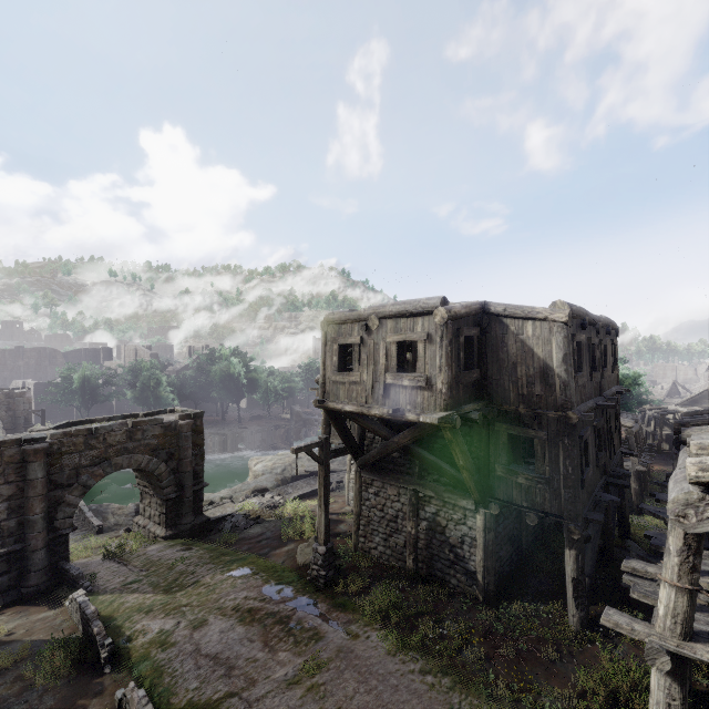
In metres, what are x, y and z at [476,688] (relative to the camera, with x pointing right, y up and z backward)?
(2.56, -6.99, -7.41)

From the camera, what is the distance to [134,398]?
45.9 m

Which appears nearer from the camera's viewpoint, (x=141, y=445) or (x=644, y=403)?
(x=141, y=445)

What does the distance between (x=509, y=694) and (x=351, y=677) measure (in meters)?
3.29

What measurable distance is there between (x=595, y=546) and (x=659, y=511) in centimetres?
213

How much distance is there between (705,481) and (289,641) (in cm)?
934

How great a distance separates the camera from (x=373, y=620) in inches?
376

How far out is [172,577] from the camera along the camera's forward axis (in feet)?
40.6

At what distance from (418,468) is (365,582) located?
396 cm

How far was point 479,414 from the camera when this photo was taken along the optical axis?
9.35 meters

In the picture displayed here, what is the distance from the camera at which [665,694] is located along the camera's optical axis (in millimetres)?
5348

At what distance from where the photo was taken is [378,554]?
1291cm

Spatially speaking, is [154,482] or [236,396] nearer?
[154,482]

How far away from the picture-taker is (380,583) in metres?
11.4

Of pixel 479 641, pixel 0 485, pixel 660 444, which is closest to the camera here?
pixel 479 641

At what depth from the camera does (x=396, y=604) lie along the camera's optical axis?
400 inches

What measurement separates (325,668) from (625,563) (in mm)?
6997

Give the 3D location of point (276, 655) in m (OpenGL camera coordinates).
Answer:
(-1.86, -7.15, -8.42)

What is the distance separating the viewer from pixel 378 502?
13.0 m

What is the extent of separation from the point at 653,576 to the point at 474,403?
4.97 m

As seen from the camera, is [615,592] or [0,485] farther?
[0,485]

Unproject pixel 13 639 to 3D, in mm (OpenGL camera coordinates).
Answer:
(-9737, -8154, -10133)

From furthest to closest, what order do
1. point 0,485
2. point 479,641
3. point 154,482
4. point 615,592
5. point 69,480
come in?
point 154,482 > point 69,480 > point 0,485 > point 615,592 > point 479,641
